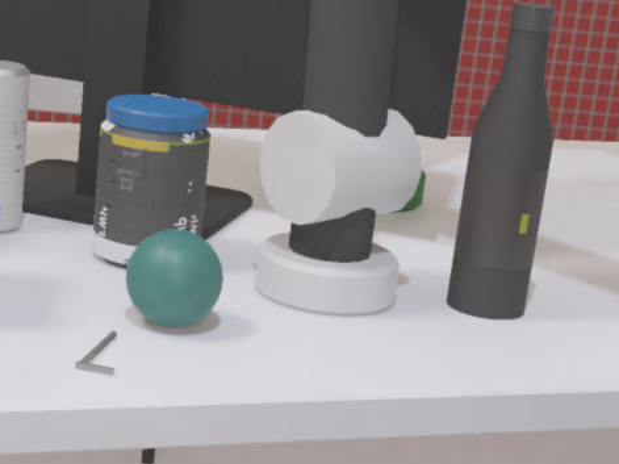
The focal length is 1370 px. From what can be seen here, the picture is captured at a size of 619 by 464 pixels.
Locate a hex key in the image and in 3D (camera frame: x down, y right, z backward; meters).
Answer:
(96, 350), at (0.075, -0.135, -0.864)

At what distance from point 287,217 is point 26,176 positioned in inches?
13.63

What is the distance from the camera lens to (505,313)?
1.03 metres

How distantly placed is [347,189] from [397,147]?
57 millimetres

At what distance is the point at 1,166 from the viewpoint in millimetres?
1077

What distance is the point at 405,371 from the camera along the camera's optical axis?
0.91 m

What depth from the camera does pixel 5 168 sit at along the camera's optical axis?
3.543ft

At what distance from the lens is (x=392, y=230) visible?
4.101 ft

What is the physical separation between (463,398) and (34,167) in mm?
563

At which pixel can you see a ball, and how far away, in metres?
(174, 278), 0.898 metres

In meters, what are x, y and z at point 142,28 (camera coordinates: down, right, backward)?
(-0.173, -0.141, -1.156)

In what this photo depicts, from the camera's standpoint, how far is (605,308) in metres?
1.10

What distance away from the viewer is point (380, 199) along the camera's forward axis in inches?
39.53

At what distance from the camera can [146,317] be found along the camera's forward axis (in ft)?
3.02

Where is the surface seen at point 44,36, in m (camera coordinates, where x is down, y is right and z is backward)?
(-0.174, -0.236, -1.209)

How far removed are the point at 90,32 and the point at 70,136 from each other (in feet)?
1.06
